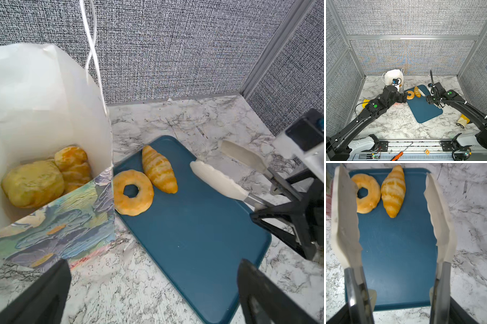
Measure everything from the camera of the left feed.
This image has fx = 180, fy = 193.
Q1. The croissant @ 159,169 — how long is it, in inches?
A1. about 5.4in

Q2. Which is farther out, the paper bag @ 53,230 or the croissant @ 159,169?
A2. the croissant

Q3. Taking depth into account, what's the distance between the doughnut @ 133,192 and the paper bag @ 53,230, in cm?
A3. about 26.5cm

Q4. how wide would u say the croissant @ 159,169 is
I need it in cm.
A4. about 6.4cm

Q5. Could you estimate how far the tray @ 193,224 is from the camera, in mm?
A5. about 426mm

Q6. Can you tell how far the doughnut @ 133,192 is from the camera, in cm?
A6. about 43.4cm

